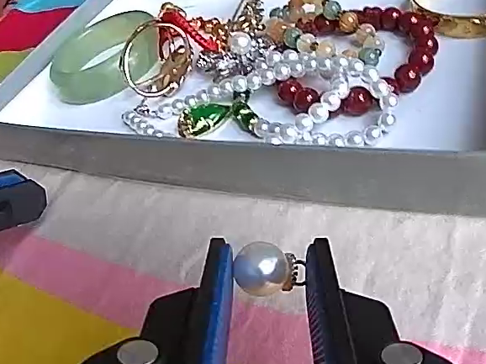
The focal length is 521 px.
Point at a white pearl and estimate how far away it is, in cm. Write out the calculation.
Location: (260, 267)
Edge pixels: (268, 243), (268, 294)
Span in pixels = 294 − 243 = 51 px
Physical span ≈ 1.3 cm
Depth = focal length × physical span / span in pixels = 521 × 1.3 / 51 = 13.3 cm
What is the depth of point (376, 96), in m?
0.20
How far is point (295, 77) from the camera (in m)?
0.23
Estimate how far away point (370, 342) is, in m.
0.08
